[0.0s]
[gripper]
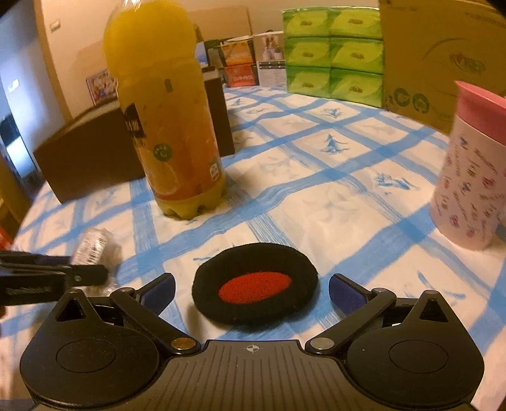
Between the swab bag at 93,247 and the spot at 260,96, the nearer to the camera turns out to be the swab bag at 93,247.
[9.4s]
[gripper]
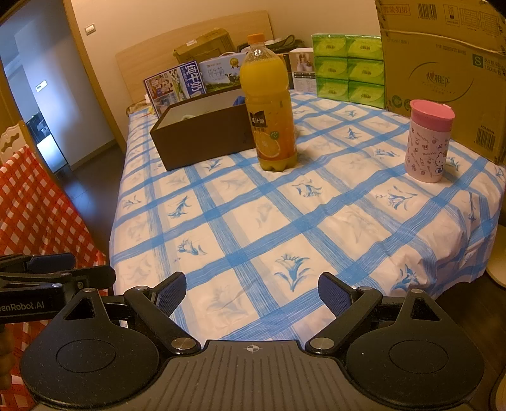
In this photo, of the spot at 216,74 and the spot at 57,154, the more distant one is the spot at 57,154.
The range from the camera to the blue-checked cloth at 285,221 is 37 cm.
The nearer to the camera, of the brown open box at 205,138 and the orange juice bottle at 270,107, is the orange juice bottle.
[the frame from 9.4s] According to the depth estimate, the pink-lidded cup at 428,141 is 31 cm from the camera.
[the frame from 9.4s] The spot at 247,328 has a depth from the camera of 25 cm.
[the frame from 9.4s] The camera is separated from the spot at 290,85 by 93 cm.
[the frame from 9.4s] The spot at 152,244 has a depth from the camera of 39 cm.
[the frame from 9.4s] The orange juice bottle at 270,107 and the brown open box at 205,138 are 20 cm apart.
